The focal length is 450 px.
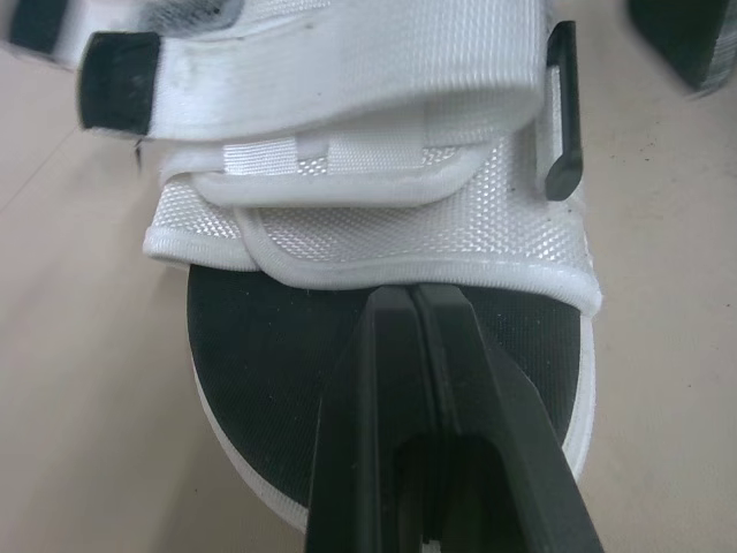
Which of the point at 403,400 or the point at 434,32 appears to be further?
the point at 434,32

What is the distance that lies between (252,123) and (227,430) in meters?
0.072

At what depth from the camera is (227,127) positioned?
11.1 cm

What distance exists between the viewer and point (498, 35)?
0.083 metres

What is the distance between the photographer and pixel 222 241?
11.9 cm

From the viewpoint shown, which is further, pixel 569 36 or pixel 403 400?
pixel 569 36

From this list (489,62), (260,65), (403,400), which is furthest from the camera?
(260,65)

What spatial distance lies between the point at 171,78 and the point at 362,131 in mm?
49

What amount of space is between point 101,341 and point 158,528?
5.7 centimetres

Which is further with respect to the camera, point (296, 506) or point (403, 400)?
point (296, 506)

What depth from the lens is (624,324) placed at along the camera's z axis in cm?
9.6

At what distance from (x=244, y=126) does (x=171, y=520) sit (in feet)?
0.291

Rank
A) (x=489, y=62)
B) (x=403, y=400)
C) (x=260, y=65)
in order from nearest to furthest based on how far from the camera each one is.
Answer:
(x=403, y=400)
(x=489, y=62)
(x=260, y=65)

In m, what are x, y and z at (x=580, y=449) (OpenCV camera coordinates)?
(0.040, 0.033, 0.086)

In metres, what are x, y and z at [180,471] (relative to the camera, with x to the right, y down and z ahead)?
(-0.041, 0.042, 0.095)

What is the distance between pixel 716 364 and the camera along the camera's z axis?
9.1cm

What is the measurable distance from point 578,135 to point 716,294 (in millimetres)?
48

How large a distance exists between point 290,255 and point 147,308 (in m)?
0.047

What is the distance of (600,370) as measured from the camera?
0.093 metres

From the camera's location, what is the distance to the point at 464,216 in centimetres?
9.9

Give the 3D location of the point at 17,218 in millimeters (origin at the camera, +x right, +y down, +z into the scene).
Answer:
(-142, -23, 179)

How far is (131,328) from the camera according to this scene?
0.406ft

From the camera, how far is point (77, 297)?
141mm
